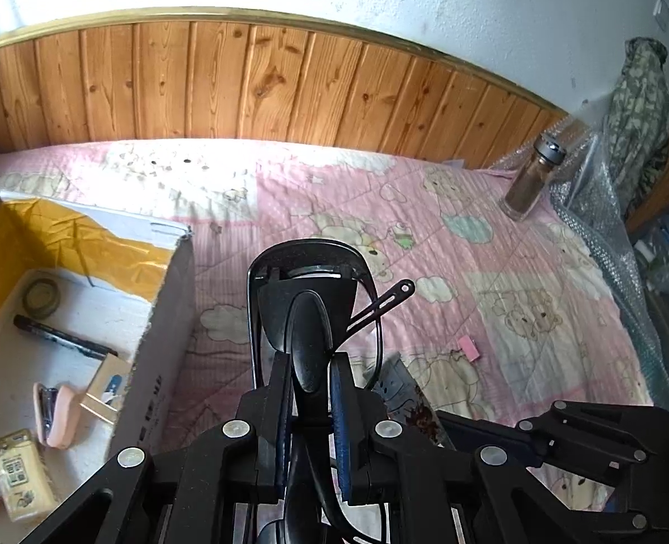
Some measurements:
[request] Please tell me the depth of the surface at x=201, y=51 as seen from the camera. (in millimetres) No need to be exact.
[reply] Its depth is about 419 mm.
[request] depth of the surface at x=323, y=120
(in millimetres) No need to be exact.
[reply] Its depth is about 574 mm.
[request] For this image, determine the depth of the surface at x=566, y=187. (in millimetres) No need to be exact.
[reply] 765 mm, roughly.
[request] is the surface at x=571, y=257 closer than 300 mm to the camera
True or false?
[reply] False.
[request] Taking 200 mm as the threshold, is the surface at x=84, y=74 beyond it from the camera? True or false?
[reply] True.
